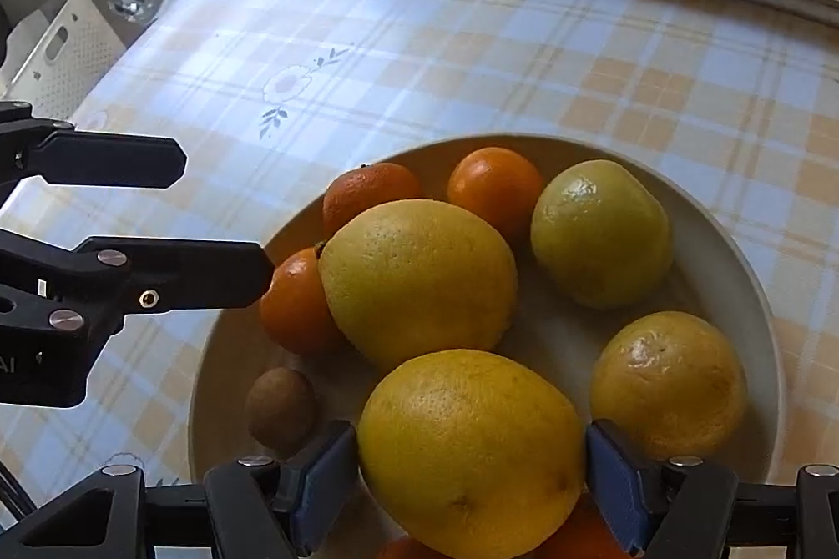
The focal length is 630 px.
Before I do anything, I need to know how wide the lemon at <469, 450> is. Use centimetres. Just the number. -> 5.0
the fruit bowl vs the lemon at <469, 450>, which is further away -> fruit bowl
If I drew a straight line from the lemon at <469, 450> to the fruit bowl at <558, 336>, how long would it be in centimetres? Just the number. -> 10.0
